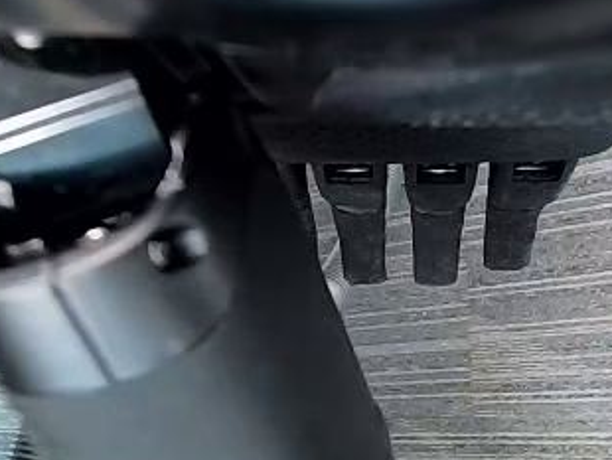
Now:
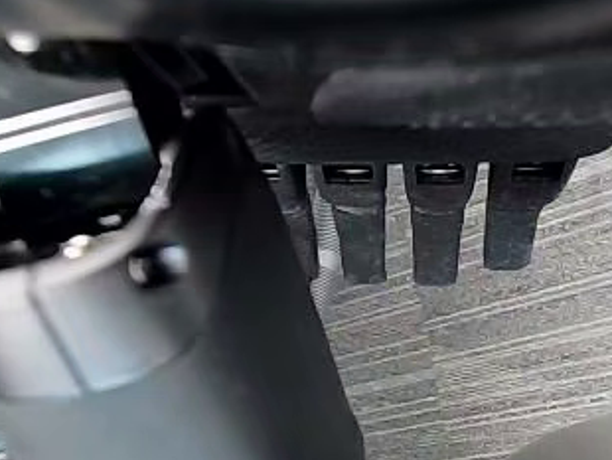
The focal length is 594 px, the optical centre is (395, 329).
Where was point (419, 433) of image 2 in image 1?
[444, 402]
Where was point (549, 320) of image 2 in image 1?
[601, 305]
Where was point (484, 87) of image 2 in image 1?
on the gripper
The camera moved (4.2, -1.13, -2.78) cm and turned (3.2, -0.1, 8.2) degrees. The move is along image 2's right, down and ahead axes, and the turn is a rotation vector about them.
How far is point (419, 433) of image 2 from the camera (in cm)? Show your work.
Same point in image 1: (444, 402)
Lens distortion: small
Without the rotation = (444, 402) rotated by (-3.2, 0.1, -8.2) degrees = (458, 428)
Parallax in x = 458 - 419 = 39 px
Pixels from centre = 458 - 395 = 63 px
Depth = (focal length * move right - pixels from centre * move ahead) / parallax = (594 * 4.2 - 63 * (-2.78)) / 39 = (2494.8 - (-175.14)) / 39 = 2669.94 / 39 = 68.5 cm
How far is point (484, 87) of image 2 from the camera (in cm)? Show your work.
Same point in image 1: it moves with the camera, so can't triangulate
Depth by eye: about 5.8 cm
